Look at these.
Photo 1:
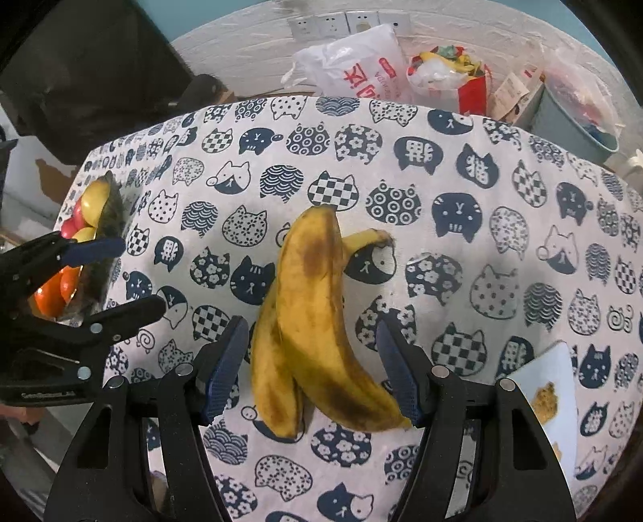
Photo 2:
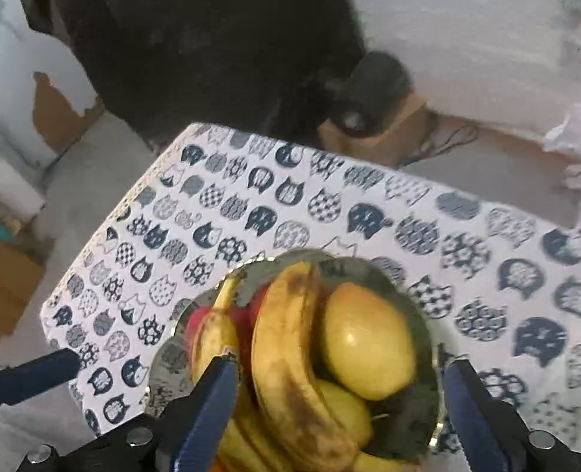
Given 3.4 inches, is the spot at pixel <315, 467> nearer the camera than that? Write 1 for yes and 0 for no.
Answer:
0
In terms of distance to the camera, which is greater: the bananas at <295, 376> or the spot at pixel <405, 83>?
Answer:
The spot at pixel <405, 83>, it's more distant.
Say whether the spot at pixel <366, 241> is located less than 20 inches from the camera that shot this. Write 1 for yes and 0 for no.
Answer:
1
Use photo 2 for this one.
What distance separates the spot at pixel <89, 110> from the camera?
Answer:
Around 85.8 inches.
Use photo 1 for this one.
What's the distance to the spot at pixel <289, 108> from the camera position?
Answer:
Approximately 8.3 inches.
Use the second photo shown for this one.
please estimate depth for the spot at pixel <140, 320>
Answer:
About 15.9 inches from the camera.
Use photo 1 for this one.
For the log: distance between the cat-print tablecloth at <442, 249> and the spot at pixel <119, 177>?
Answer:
Around 19.9 inches.
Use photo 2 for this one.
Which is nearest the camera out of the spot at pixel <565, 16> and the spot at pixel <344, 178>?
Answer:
I'd say the spot at pixel <344, 178>.
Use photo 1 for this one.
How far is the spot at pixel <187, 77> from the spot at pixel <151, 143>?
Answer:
29.2 inches or so.
